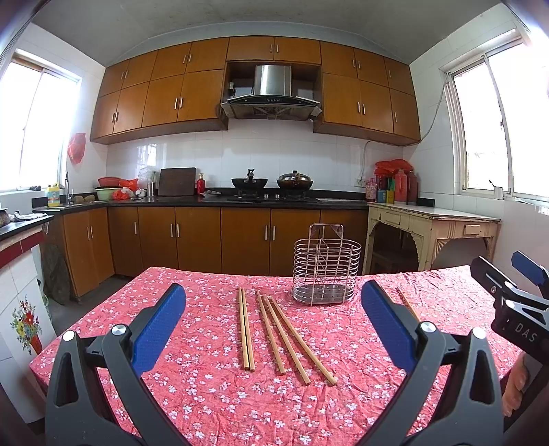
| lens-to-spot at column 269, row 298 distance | 46 centimeters |
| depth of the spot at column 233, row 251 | 160 centimeters |
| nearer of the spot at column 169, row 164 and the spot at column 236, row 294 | The spot at column 236, row 294 |
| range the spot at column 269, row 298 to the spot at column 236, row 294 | 8 centimeters |
